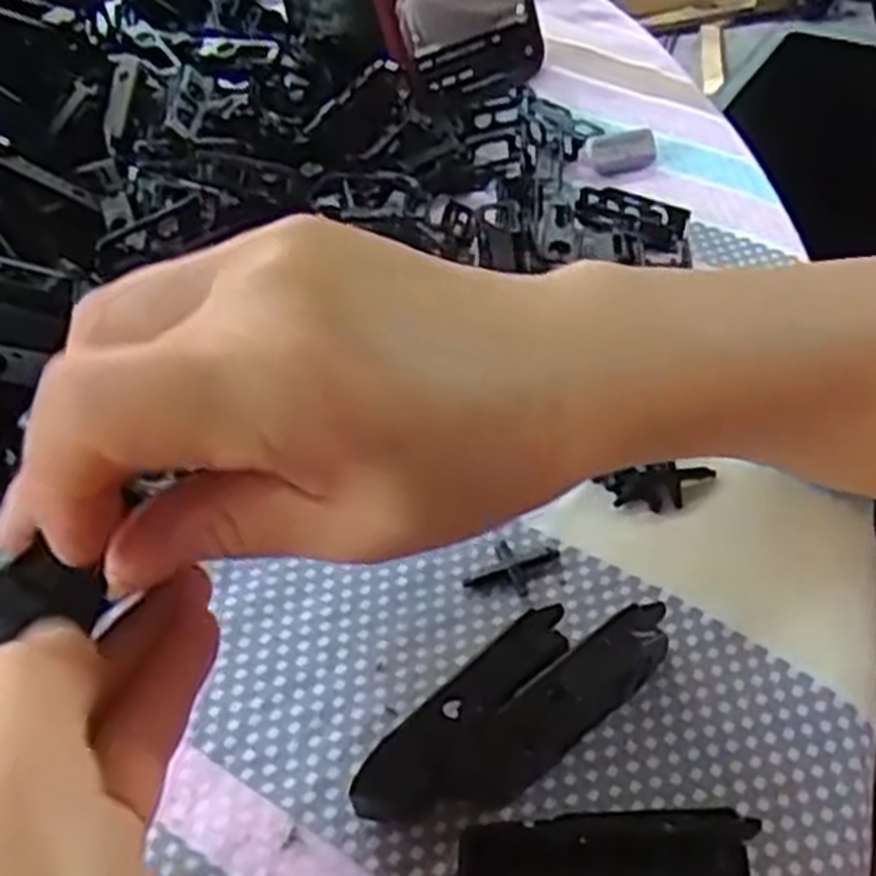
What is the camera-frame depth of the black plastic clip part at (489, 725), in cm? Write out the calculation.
Opposite edges: (403, 824), (656, 601)
Real span parallel to the image plane ≈ 8.2 cm
Span in the image = sqrt((656 - 403)^2 + (824 - 601)^2) = 337 px
Focal length ≈ 1010 px
Depth = focal length * real span / span in the image = 1010 * 8.2 / 337 = 24.6 cm
